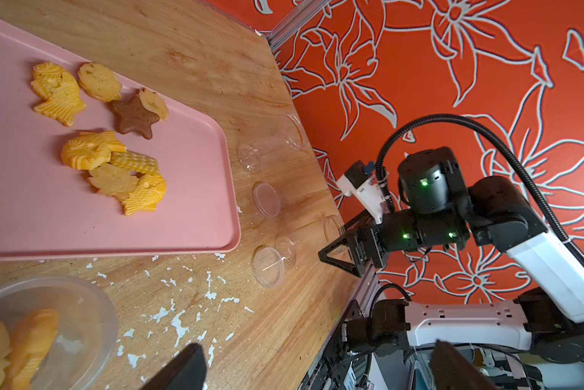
Input: To approach the tan cookie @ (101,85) from its side facing away from the gripper, should you come in from the right or left, in the camera's view?
Output: Left.
Input: Would packing the tan cookie away shrink the tally of items left of the gripper in the camera's view?
Output: Yes.
